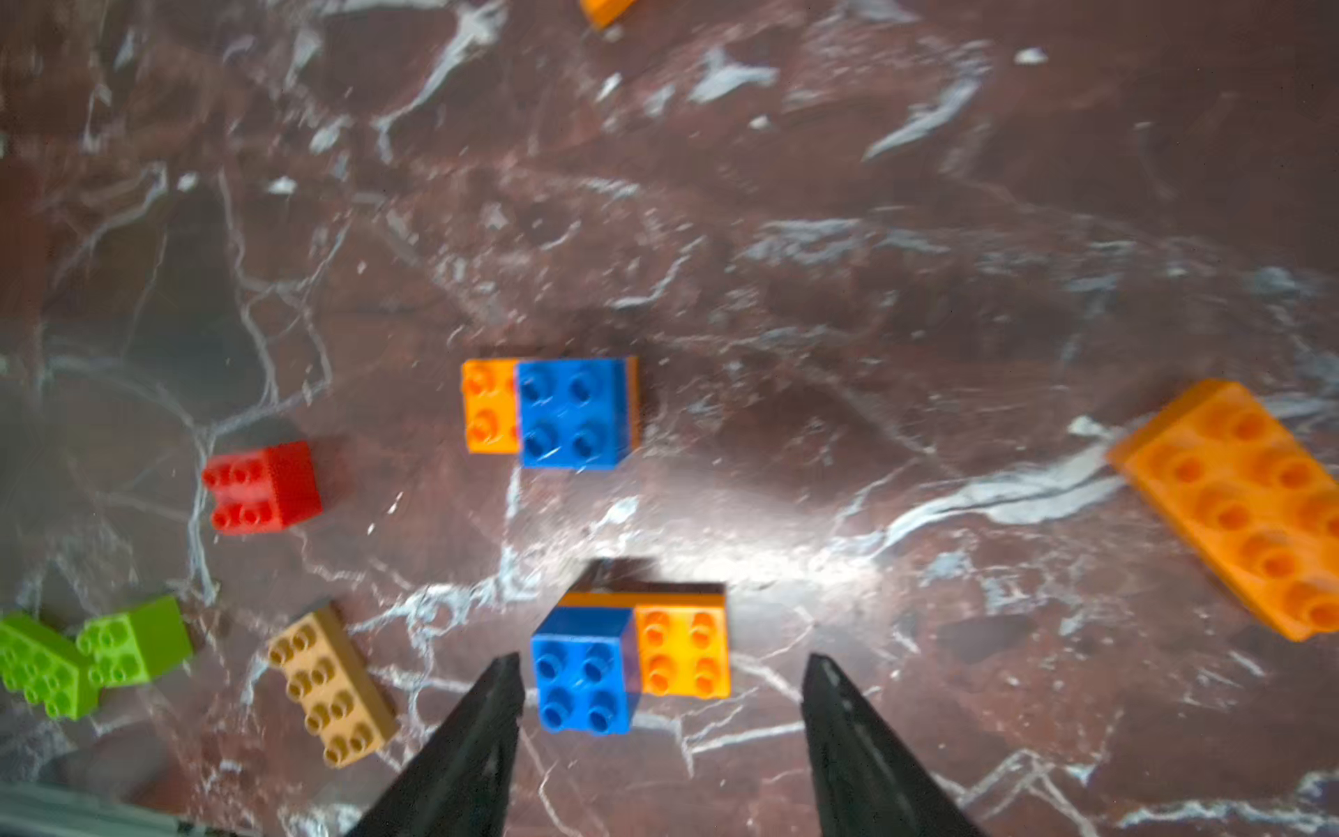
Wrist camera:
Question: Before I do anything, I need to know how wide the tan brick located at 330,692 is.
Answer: 1.3 inches

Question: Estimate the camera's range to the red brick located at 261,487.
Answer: 7.5 inches

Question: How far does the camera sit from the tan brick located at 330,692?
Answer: 8.3 inches

